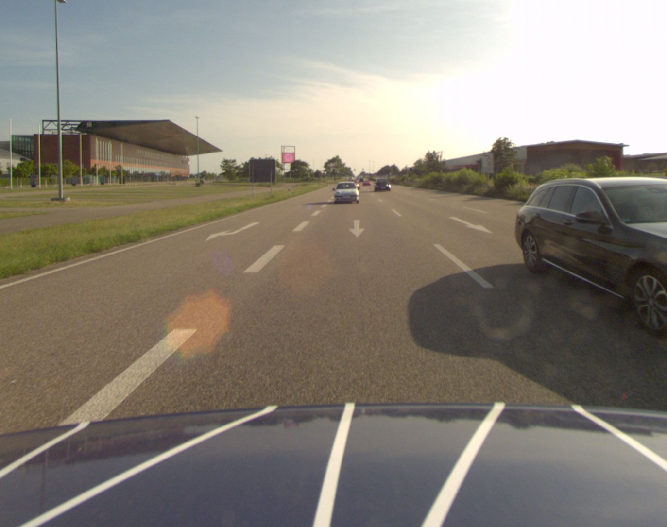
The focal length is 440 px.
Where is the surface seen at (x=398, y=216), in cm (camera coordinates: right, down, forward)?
(280, -203, 1862)

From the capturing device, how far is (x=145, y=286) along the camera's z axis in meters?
7.71

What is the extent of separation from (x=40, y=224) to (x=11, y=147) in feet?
206

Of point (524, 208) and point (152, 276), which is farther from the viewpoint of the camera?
point (152, 276)

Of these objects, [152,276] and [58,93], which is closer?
[152,276]

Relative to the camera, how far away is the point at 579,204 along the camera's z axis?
7.30 meters

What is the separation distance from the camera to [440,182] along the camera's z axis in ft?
150

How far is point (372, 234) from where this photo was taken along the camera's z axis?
13.0m

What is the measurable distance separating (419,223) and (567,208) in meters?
8.01

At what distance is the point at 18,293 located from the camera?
24.7 feet

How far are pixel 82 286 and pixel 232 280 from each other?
8.28 ft

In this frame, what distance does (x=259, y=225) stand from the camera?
16902 mm

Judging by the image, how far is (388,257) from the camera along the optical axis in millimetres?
9447

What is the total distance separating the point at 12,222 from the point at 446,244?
2740 centimetres

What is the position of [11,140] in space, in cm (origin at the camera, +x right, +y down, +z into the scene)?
(-5398, -2078, 7409)

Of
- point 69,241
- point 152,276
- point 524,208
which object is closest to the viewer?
point 524,208

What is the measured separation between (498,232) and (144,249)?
343 inches

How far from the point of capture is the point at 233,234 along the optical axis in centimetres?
1428

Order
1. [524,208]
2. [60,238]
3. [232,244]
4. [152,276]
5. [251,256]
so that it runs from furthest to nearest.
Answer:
[60,238] → [232,244] → [251,256] → [152,276] → [524,208]

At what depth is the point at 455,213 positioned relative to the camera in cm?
1890

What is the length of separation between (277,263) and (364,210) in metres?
13.8

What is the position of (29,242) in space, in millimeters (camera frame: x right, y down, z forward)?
(-8843, -682, 13418)

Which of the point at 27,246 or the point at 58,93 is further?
the point at 58,93
